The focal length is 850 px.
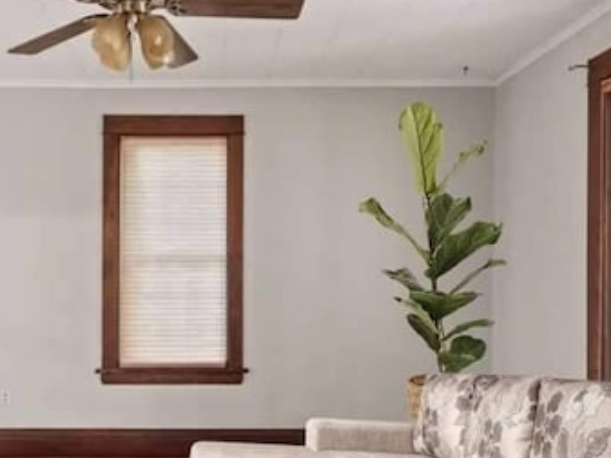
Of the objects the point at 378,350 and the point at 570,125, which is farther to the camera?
the point at 378,350

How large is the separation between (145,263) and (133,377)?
770 millimetres

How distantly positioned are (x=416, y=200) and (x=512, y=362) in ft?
4.13

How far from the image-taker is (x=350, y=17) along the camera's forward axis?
4336mm

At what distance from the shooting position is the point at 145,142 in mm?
5740

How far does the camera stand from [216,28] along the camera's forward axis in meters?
4.51

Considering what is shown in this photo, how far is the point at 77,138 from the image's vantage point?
5.73 m

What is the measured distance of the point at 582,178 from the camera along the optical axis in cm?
442

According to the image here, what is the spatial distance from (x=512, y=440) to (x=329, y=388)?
2.66 metres

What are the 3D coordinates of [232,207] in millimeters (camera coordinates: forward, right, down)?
(5714, -489, -144)

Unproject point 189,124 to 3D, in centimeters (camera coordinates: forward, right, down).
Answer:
(572, -78, -70)

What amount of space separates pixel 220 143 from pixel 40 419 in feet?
7.24

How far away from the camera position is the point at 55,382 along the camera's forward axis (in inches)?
221

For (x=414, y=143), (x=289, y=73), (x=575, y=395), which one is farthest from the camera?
(x=289, y=73)

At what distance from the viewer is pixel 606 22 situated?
4.16m

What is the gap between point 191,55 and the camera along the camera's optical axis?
3.33 m

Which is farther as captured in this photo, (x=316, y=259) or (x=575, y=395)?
(x=316, y=259)

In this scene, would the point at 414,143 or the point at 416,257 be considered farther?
the point at 416,257

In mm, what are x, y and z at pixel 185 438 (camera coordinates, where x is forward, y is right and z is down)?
(5595, -801, 1407)

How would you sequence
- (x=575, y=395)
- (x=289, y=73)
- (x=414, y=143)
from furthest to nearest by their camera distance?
(x=289, y=73)
(x=414, y=143)
(x=575, y=395)

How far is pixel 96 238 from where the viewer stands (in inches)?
224

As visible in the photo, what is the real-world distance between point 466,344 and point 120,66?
2424 mm

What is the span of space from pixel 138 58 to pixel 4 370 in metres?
2.27
